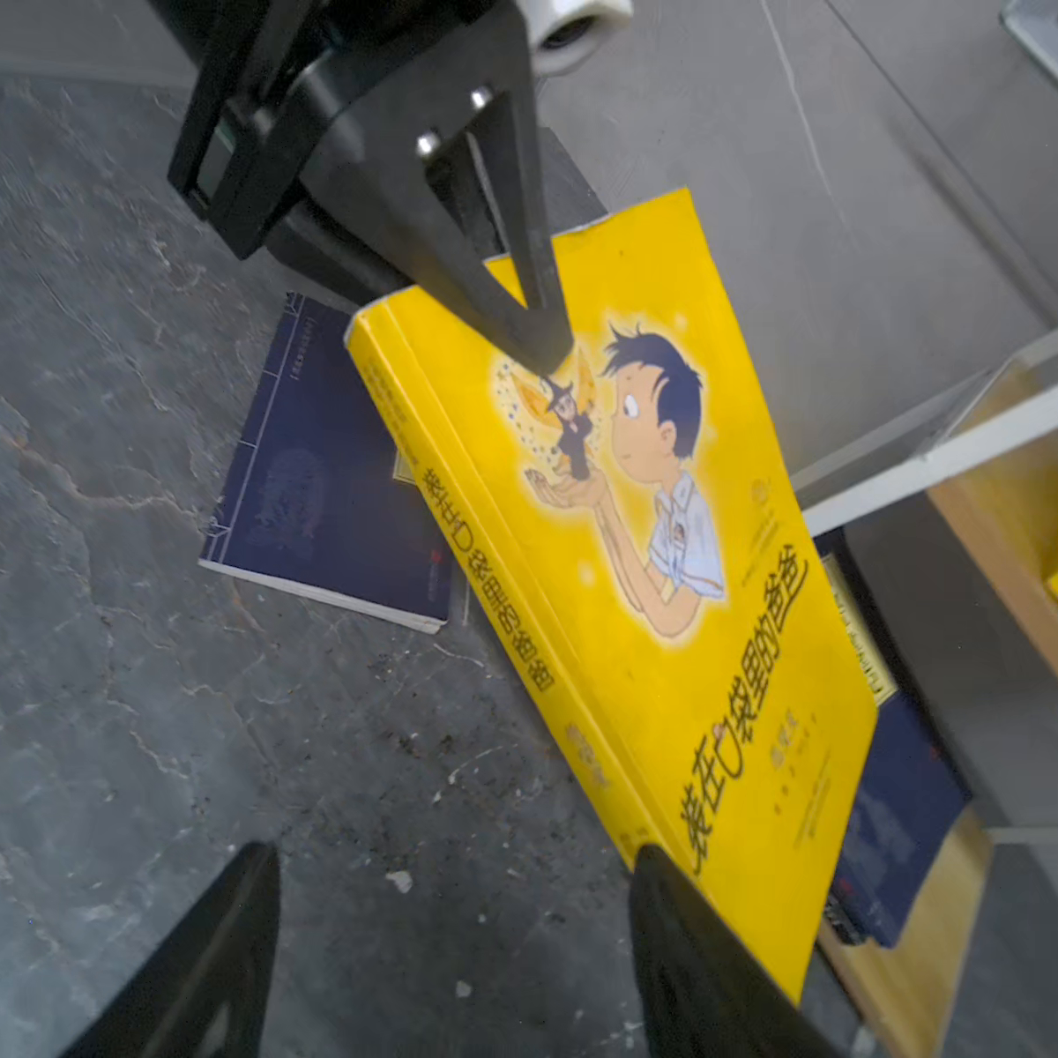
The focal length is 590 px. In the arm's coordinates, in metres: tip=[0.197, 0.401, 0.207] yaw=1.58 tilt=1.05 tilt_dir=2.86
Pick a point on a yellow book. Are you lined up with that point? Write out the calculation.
Yellow book: pixel (601, 479)
Spot straight below the gripper: (236, 884)
Offset right in the image ≈ 0.058 m
Offset up in the image ≈ 0.095 m
Image right, in the arm's axes = (cos(yaw), sin(yaw)) = (cos(1.58), sin(1.58)) = (-0.009, 1.000)
Image up, in the arm's axes = (-sin(yaw), cos(yaw)) = (-1.000, -0.009)
Move = offset right * image right + offset up * image up = 0.058 * (-0.009, 1.000) + 0.095 * (-1.000, -0.009) = (-0.096, 0.057) m
New position = tip + move = (0.197, 0.401) + (-0.096, 0.057) = (0.101, 0.458) m
Length of the move = sqrt((-0.096)^2 + 0.057^2) = 0.112 m
Lined up (within 0.02 m)? 0.112 >= 0.02, so no
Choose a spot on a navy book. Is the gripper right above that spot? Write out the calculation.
Navy book: pixel (325, 526)
Spot straight below the gripper: (236, 884)
Offset right in the image ≈ 0.018 m
Offset up in the image ≈ 0.157 m
Image right, in the arm's axes = (cos(yaw), sin(yaw)) = (cos(1.58), sin(1.58)) = (-0.009, 1.000)
Image up, in the arm's axes = (-sin(yaw), cos(yaw)) = (-1.000, -0.009)
Move = offset right * image right + offset up * image up = 0.018 * (-0.009, 1.000) + 0.157 * (-1.000, -0.009) = (-0.157, 0.017) m
New position = tip + move = (0.197, 0.401) + (-0.157, 0.017) = (0.040, 0.418) m
Length of the move = sqrt((-0.157)^2 + 0.017^2) = 0.158 m
Lined up (within 0.02 m)? 0.158 >= 0.02, so no
